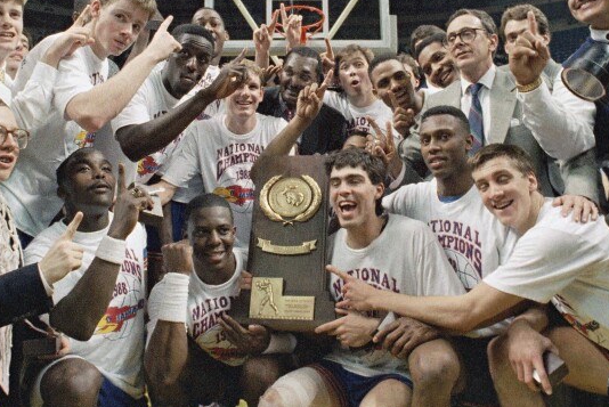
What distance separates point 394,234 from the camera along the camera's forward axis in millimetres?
3341

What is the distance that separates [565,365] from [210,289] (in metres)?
1.70

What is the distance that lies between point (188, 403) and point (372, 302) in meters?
1.13

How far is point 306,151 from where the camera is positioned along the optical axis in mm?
4445

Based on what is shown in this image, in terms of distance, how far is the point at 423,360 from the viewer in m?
2.96

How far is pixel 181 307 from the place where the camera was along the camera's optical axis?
3212 mm

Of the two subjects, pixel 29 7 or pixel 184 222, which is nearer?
pixel 184 222

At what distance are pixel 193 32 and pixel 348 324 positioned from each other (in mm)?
2098

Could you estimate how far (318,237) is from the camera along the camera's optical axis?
3.44m

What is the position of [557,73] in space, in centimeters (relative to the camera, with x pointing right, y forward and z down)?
(151, 395, -78)

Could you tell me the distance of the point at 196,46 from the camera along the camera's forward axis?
4.04 metres

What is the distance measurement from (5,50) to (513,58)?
2369 millimetres

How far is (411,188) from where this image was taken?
145 inches

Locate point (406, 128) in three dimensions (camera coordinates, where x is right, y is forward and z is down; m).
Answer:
(0.64, 4.14, -0.47)

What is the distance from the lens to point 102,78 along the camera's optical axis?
142 inches

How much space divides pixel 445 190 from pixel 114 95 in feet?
5.73

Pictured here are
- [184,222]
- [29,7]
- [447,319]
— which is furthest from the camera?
[29,7]

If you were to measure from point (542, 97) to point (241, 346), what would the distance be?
181 cm

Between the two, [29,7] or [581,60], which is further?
[29,7]

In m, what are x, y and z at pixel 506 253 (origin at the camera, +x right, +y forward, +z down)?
(0.97, 3.24, 0.24)

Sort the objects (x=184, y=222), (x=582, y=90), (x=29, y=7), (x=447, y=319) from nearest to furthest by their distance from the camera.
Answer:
(x=582, y=90), (x=447, y=319), (x=184, y=222), (x=29, y=7)

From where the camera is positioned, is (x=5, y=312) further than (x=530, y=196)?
No

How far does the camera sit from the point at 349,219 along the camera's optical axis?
3.36 m
